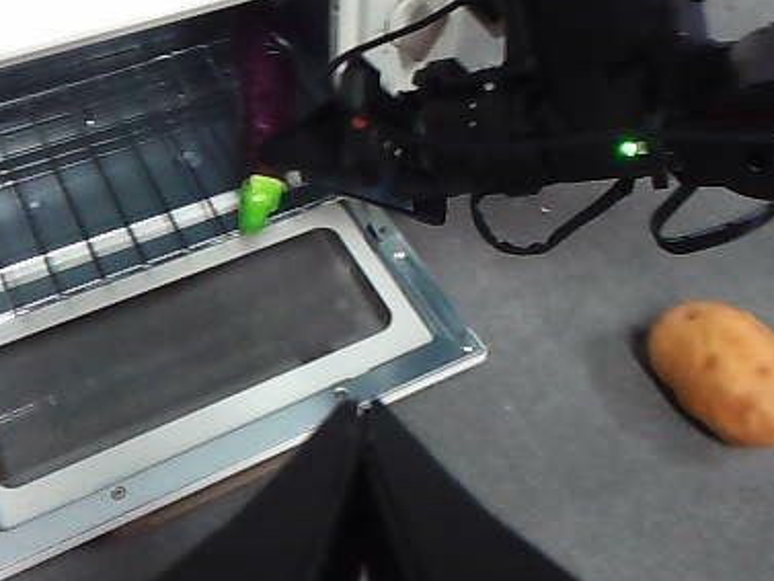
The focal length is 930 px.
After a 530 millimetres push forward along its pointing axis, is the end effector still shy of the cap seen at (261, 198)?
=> No.
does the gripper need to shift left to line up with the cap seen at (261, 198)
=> Yes.
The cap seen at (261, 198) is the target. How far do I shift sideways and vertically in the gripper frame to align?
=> 58 millimetres left and 92 millimetres down.
